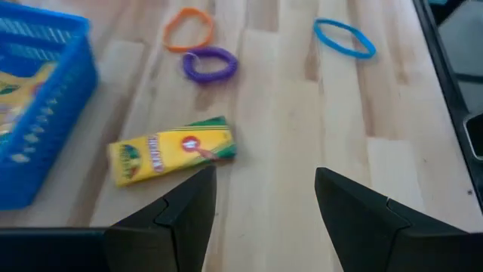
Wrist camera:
[request] length the yellow rectangular crayon box seen at (148, 156) please
Measure in centimeters. Format: JSON
[reply] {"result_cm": 9.6}
[request] Find the depth of the yellow rectangular crayon box seen at (148, 156). Measure in centimeters. Format: JSON
[reply] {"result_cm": 18.7}
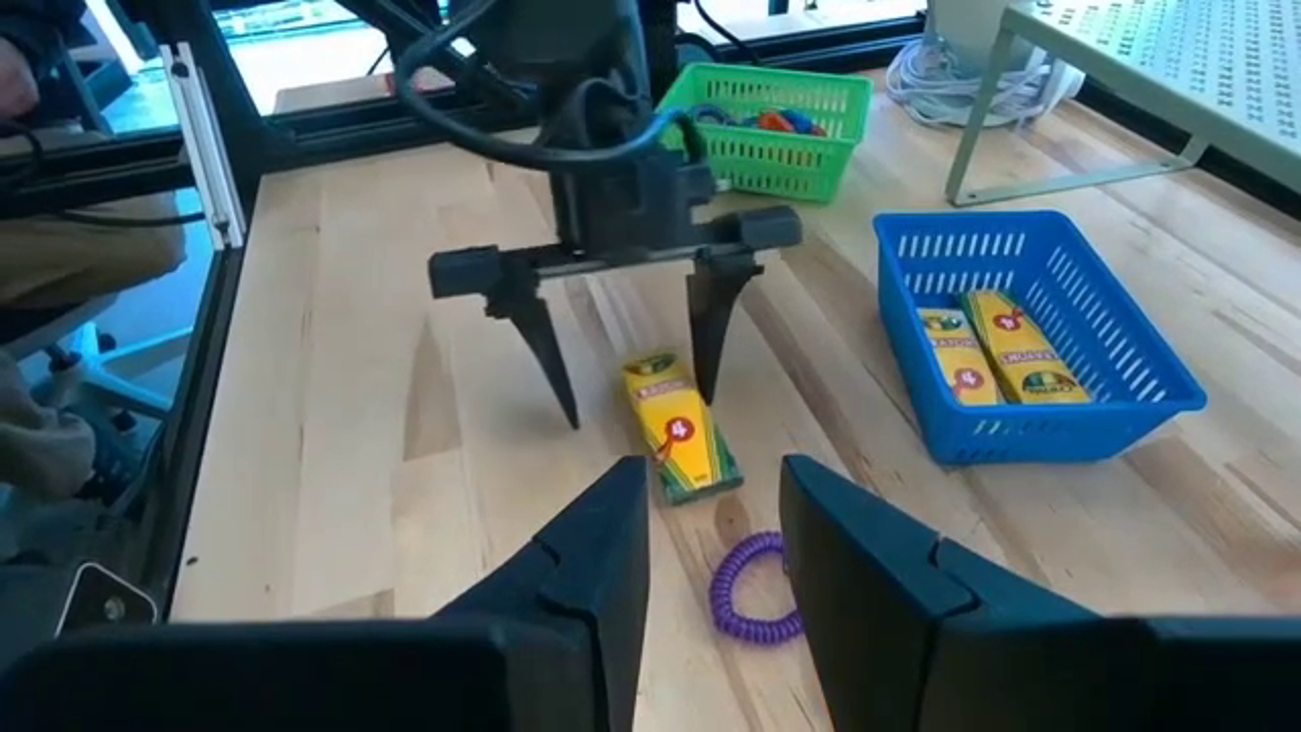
[request] Find the depth of the purple coil. Measure in centimeters. Format: JSON
[reply] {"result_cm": 26.6}
